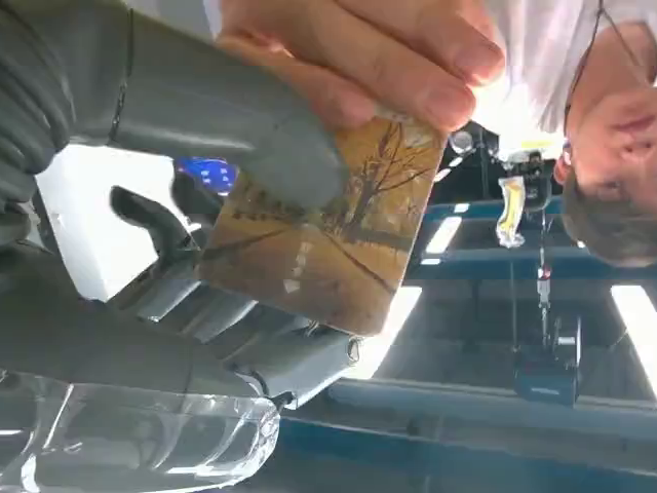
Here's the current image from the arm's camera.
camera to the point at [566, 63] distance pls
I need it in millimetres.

677

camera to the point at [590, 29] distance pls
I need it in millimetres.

657

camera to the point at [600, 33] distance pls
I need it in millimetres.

658

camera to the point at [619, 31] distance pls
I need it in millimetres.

646

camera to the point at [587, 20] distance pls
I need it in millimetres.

652

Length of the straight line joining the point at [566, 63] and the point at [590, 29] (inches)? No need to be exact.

2

